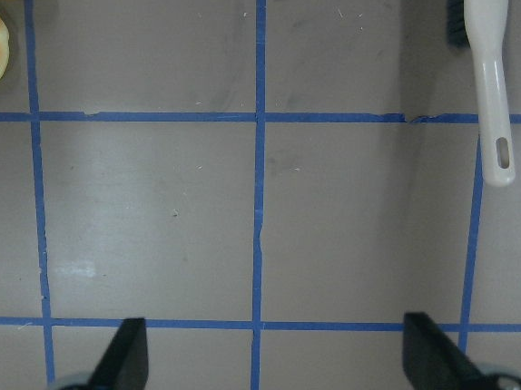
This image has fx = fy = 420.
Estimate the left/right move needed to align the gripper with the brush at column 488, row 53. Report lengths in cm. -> The arm's lateral step to align the jaws with the brush at column 488, row 53 is 21.2 cm right.
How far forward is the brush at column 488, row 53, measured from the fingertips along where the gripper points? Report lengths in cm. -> Moving straight along its axis, the tool tip reaches the level of the brush at column 488, row 53 after 24.1 cm.
